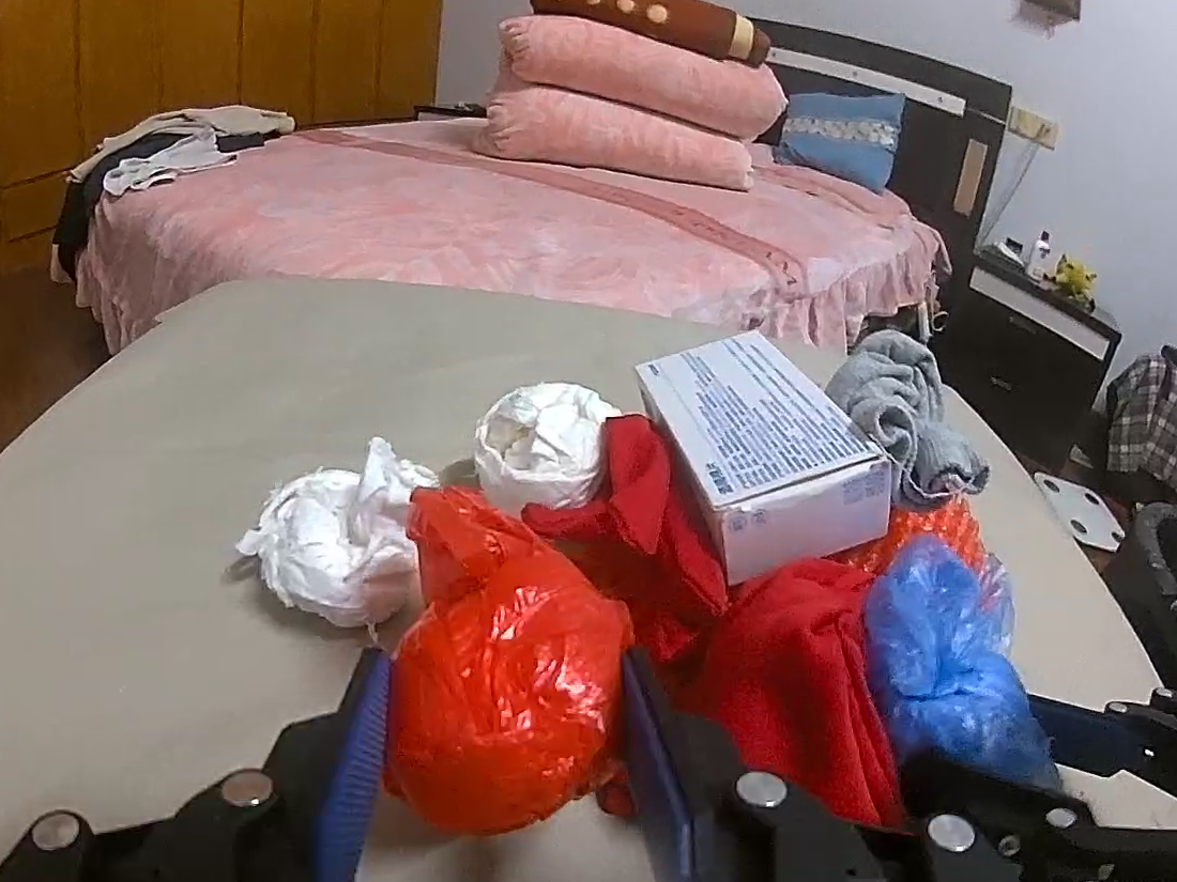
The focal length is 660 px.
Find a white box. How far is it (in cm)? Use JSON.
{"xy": [768, 460], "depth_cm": 18.1}
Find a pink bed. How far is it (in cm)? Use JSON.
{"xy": [501, 235], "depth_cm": 74.5}
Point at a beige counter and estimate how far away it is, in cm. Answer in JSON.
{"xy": [73, 556], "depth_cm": 21.1}
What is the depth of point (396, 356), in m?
0.36
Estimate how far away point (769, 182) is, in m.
1.52
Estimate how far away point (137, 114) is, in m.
2.17
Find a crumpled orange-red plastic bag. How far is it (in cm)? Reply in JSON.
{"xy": [501, 695], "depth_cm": 10.8}
